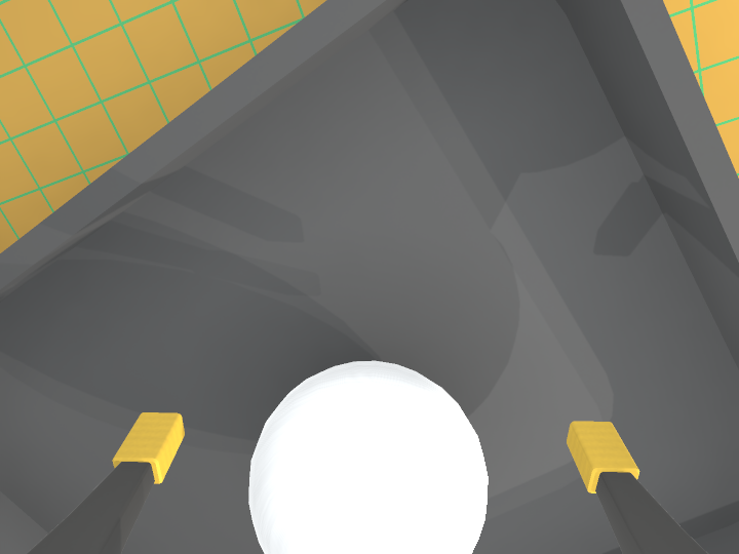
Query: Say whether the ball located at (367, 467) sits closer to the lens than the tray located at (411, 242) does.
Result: yep
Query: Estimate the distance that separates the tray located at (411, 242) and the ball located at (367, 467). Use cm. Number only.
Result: 6.7
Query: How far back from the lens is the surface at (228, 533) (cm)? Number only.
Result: 20.9
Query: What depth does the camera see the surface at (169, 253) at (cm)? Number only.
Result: 16.5
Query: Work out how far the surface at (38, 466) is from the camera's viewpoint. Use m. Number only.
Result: 0.201
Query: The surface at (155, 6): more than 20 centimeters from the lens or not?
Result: nope
